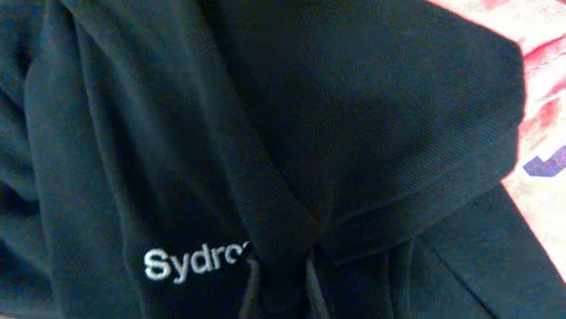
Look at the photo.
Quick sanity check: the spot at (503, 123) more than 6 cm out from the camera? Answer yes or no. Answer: yes
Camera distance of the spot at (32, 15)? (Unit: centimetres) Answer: ~12.2 cm
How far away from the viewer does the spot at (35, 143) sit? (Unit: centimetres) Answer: ~11.4 cm
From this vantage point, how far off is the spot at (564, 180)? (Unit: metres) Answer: ~0.106 m
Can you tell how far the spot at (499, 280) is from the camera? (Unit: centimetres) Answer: ~9.8 cm
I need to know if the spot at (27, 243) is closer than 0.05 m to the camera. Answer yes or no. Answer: no
